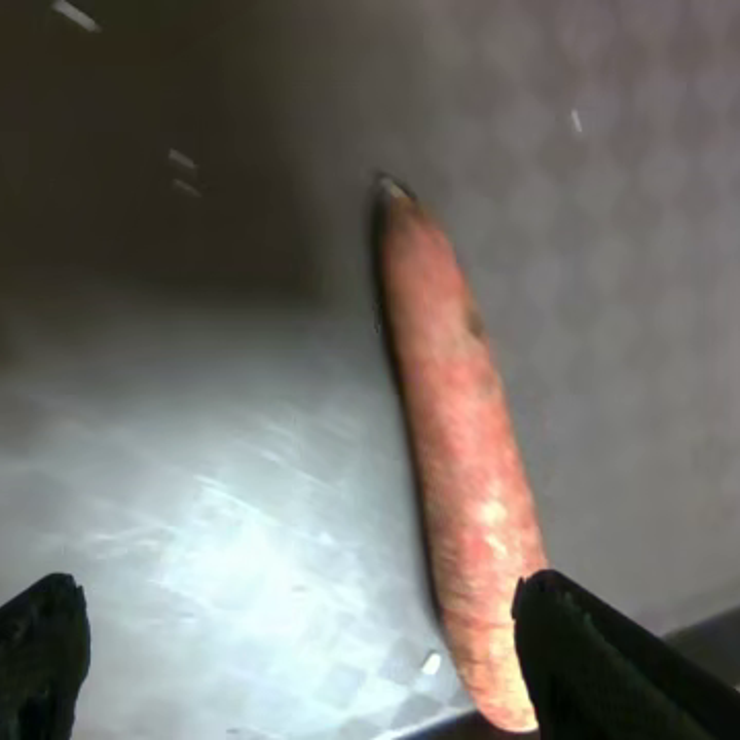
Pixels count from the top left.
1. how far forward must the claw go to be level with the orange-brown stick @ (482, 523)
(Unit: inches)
1.7
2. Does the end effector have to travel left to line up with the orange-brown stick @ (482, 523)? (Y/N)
N
